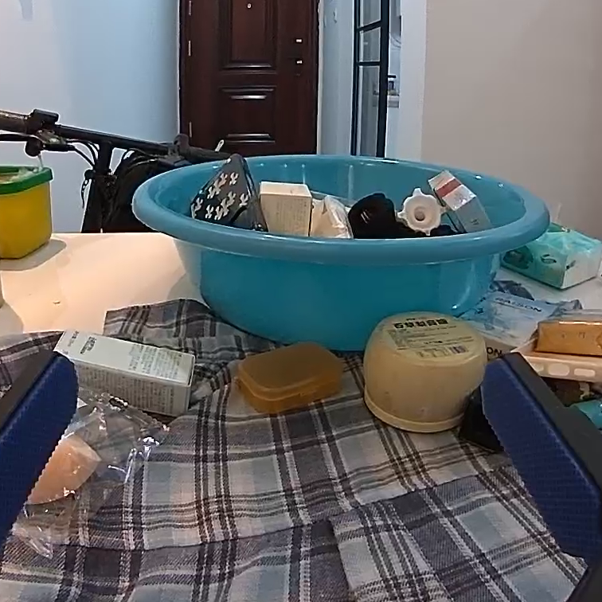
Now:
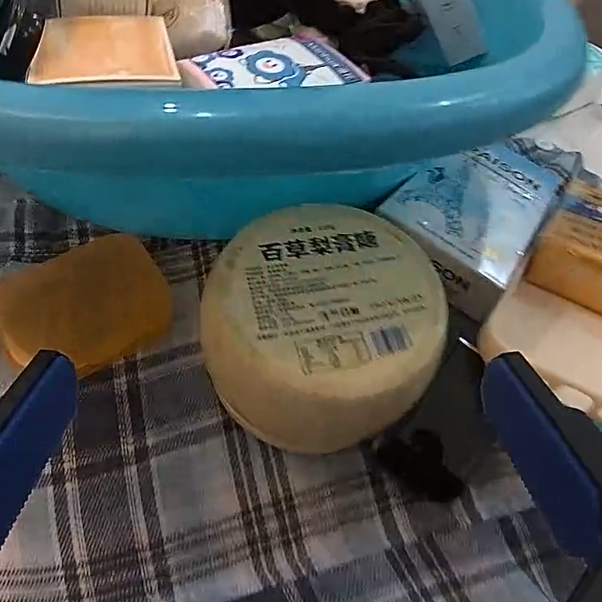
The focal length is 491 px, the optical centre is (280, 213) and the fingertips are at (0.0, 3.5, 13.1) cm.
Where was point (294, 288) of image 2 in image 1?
[411, 335]
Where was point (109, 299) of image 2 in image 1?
[308, 365]
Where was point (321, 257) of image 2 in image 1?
[421, 327]
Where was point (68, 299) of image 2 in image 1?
[281, 366]
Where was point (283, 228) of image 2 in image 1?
[402, 318]
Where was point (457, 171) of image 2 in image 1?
[490, 309]
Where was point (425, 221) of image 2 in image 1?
[474, 325]
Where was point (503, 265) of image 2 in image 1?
[519, 340]
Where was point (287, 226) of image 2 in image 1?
[404, 317]
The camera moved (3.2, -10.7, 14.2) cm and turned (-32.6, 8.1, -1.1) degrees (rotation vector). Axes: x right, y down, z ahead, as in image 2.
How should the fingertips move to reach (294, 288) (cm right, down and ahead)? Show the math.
Same point in image 1: (411, 335)
Lens distortion: small
Without the rotation = (411, 335) rotated by (32.6, -8.1, 1.1) degrees = (340, 49)
Shift in y = 49 - 288 = -239 px
Pixels from centre = 49 - 213 = -164 px
Depth = (focal length · move down - pixels from centre · move ahead) / shift = (491 · (-10.7) - (-164) · 14.2) / (-239) = (-5253.7 - (-2328.8)) / (-239) = -2924.9 / (-239) = 12.2 cm
Right of the camera = (x - centre x) · depth / focal length = (294 - 280) · 12.2 / 491 = 0.3 cm
Down from the camera = (y - centre y) · depth / focal length = (288 - 213) · 12.2 / 491 = 1.9 cm
From the fingertips = (right, down, depth) - fingertips = (0.3, 1.9, 12.2) - (0.0, 3.5, 13.1) = (0.3, -1.6, -0.9) cm
Between the fingers? maybe
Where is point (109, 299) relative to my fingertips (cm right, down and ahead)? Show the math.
Same point in image 1: (308, 365)
Lens distortion: small
Without the rotation = (308, 365) rotated by (32.6, -8.1, 1.1) degrees = (236, 77)
Shift in y = 77 - 299 = -222 px
Pixels from centre = 77 - 213 = -136 px
Depth = (focal length · move down - pixels from centre · move ahead) / shift = (491 · (-10.7) - (-136) · 14.2) / (-222) = (-5253.7 - (-1931.2)) / (-222) = -3322.5 / (-222) = 15.0 cm
Right of the camera ≈ -5.5 cm
Down from the camera ≈ 2.8 cm
From the fingertips = (right, down, depth) - fingertips = (-5.5, 2.8, 15.0) - (0.0, 3.5, 13.1) = (-5.5, -0.7, 1.9) cm
Between the fingers? no
